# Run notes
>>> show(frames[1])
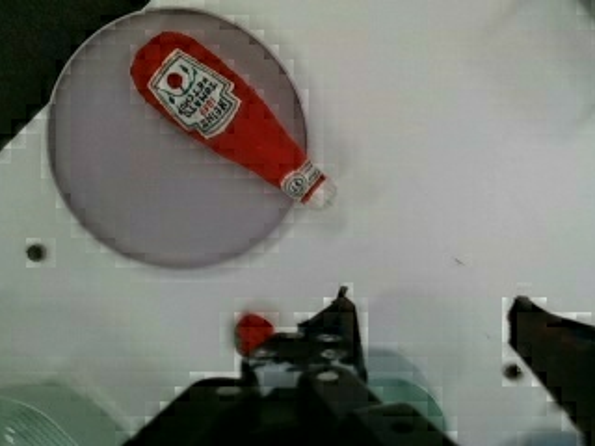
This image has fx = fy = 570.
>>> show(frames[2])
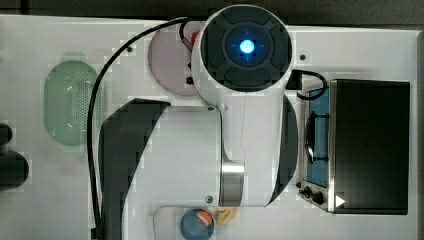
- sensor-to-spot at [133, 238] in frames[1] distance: 55 cm.
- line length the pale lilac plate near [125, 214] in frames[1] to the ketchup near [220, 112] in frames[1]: 14 cm.
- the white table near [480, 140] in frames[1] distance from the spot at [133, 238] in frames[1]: 34 cm.
